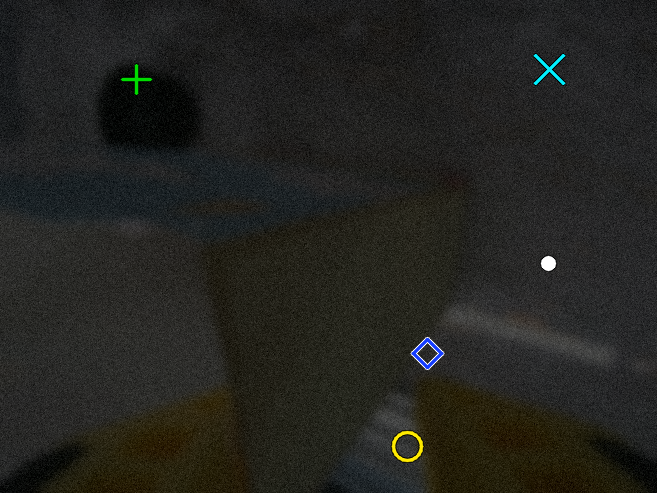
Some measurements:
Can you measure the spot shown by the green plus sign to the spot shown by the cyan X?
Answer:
35.8 centimetres
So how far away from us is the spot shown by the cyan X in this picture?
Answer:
26.3 centimetres
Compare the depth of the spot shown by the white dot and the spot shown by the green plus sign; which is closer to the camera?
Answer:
the spot shown by the white dot
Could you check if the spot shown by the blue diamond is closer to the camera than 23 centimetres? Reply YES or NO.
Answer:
NO
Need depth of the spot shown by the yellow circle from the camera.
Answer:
37.1 centimetres
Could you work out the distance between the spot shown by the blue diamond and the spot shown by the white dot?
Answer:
12.3 centimetres
